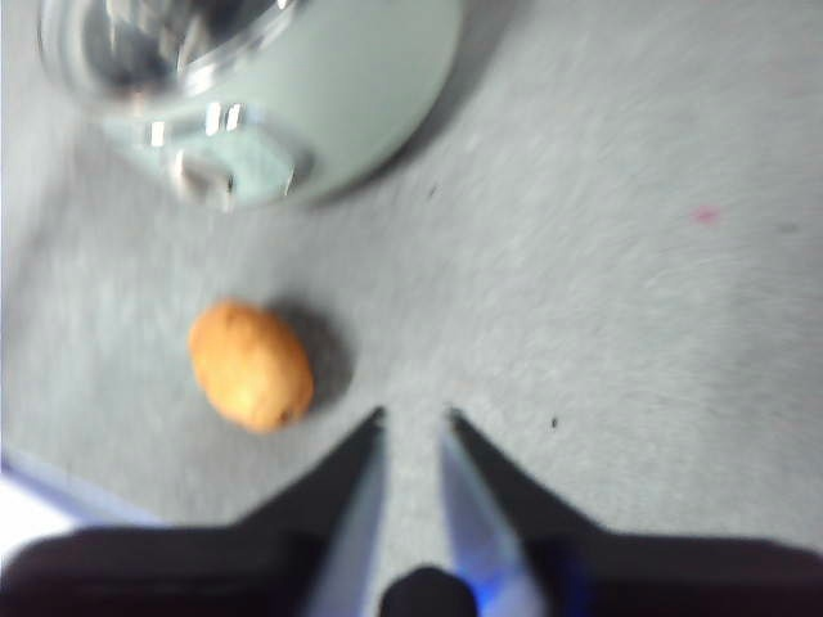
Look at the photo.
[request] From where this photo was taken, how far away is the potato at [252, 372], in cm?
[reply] About 32.7 centimetres.
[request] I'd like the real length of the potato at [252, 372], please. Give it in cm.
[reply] That's around 8.5 centimetres.
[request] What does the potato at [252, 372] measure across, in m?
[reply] It's about 0.060 metres across.
